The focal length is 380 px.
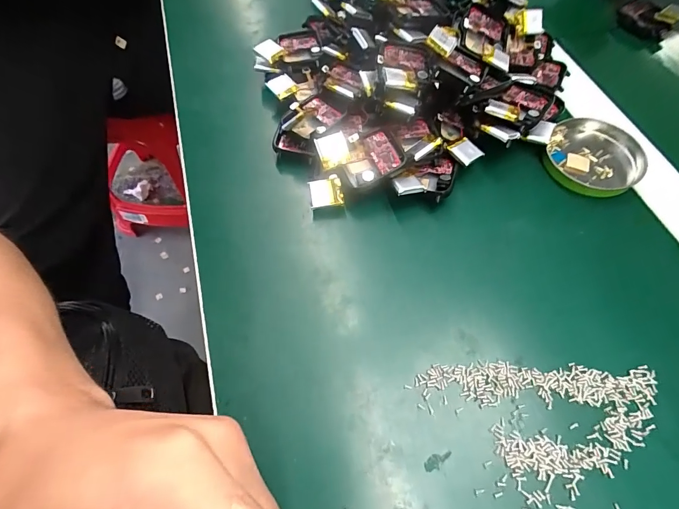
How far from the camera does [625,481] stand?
17.9 centimetres

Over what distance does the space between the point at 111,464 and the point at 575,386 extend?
20.9cm

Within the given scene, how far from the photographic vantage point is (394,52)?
27.0 cm

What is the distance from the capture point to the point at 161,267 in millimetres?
1045

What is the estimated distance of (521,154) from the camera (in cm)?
27.2

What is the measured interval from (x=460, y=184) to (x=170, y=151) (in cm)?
69.5

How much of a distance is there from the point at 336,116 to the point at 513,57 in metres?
0.15

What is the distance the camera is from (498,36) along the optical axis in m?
0.29

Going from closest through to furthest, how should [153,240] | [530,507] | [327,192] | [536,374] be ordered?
[530,507] → [536,374] → [327,192] → [153,240]

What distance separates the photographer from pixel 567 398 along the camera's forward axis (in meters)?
0.20

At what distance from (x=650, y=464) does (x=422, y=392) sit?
0.11 m

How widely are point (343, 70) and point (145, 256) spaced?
0.95m

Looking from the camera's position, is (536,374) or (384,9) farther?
(384,9)

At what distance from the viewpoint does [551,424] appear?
192 mm

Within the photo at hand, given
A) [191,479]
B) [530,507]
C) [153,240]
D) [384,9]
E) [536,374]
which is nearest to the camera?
[191,479]

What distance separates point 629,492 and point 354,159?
9.01 inches

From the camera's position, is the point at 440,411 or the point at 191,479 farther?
the point at 440,411

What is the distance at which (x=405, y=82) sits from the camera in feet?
0.82

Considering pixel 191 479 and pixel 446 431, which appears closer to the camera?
pixel 191 479

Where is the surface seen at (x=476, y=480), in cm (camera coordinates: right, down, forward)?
(6.5, 10.8, 18.1)

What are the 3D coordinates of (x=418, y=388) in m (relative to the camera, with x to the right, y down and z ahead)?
(0.042, 0.070, 0.201)

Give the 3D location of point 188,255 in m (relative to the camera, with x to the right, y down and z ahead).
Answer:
(-0.407, 0.002, 1.035)

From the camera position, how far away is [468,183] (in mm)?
257
